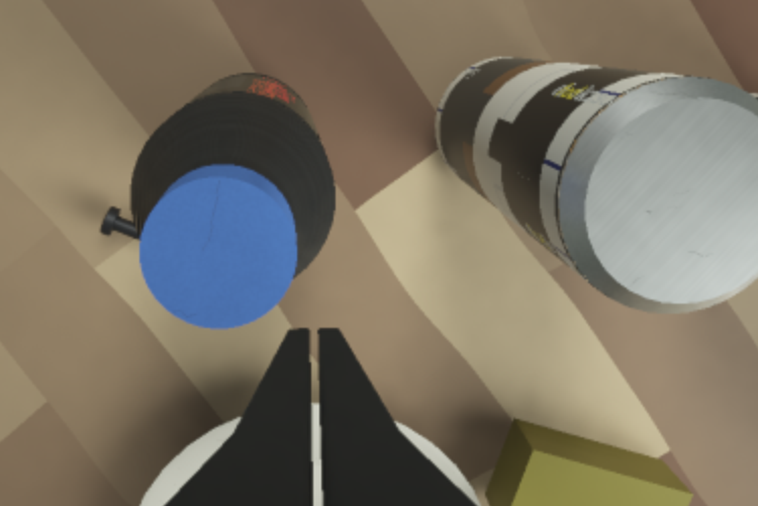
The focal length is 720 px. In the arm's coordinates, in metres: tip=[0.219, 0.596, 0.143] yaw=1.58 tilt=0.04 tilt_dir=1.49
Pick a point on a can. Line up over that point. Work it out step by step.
Can: at (627, 175)
Where the gripper would land: (300, 241)
Offset right in the image ≈ 0.068 m
Offset up in the image ≈ 0.015 m
Image right, in the arm's axes = (cos(yaw), sin(yaw)) = (cos(1.58), sin(1.58)) = (-0.009, 1.000)
Image up, in the arm's axes = (-sin(yaw), cos(yaw)) = (-1.000, -0.009)
Move = offset right · image right + offset up · image up = 0.068 · (-0.009, 1.000) + 0.015 · (-1.000, -0.009) = (-0.016, 0.068) m
Target = tip + move = (0.219, 0.596) + (-0.016, 0.068) = (0.203, 0.664) m
Length of the move = √((-0.016)² + 0.068²) = 0.070 m
Lined up already (within 0.02 m)? 0.070 ≥ 0.02, so no
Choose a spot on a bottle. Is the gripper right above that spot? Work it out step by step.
Bottle: at (225, 211)
Where the gripper would land: (300, 241)
Offset right in the image ≈ -0.015 m
Offset up in the image ≈ 0.013 m
Image right, in the arm's axes = (cos(yaw), sin(yaw)) = (cos(1.58), sin(1.58)) = (-0.009, 1.000)
Image up, in the arm's axes = (-sin(yaw), cos(yaw)) = (-1.000, -0.009)
Move = offset right · image right + offset up · image up = -0.015 · (-0.009, 1.000) + 0.013 · (-1.000, -0.009) = (-0.013, -0.015) m
Target = tip + move = (0.219, 0.596) + (-0.013, -0.015) = (0.206, 0.581) m
Length of the move = √((-0.013)² + (-0.015)²) = 0.01985 m
Lined up (within 0.02 m)? 0.01985 < 0.02, so yes
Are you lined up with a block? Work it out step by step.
Block: at (583, 490)
Where the gripper would land: (300, 241)
Offset right in the image ≈ 0.113 m
Offset up in the image ≈ -0.136 m
Image right, in the arm's axes = (cos(yaw), sin(yaw)) = (cos(1.58), sin(1.58)) = (-0.009, 1.000)
Image up, in the arm's axes = (-sin(yaw), cos(yaw)) = (-1.000, -0.009)
Move = offset right · image right + offset up · image up = 0.113 · (-0.009, 1.000) + (-0.136) · (-1.000, -0.009) = (0.135, 0.114) m
Target = tip + move = (0.219, 0.596) + (0.135, 0.114) = (0.354, 0.710) m
Length of the move = √(0.135² + 0.114²) = 0.177 m
Lined up (within 0.02 m)? 0.177 ≥ 0.02, so no
